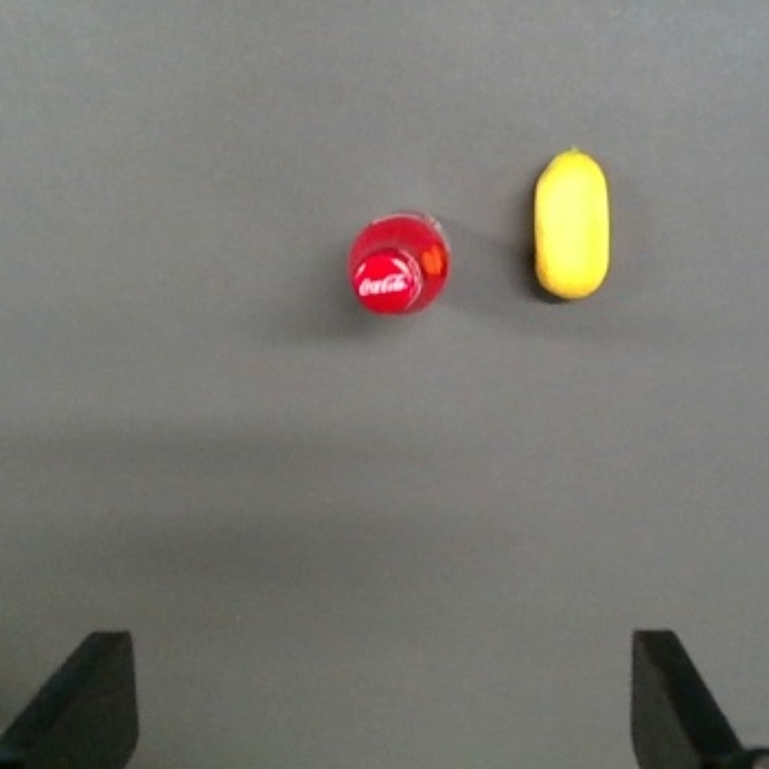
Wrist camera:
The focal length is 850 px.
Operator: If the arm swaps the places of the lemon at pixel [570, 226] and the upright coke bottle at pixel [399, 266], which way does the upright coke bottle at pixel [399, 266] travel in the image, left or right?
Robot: Right.
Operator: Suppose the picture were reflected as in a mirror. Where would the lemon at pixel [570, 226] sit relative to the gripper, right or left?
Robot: Left.
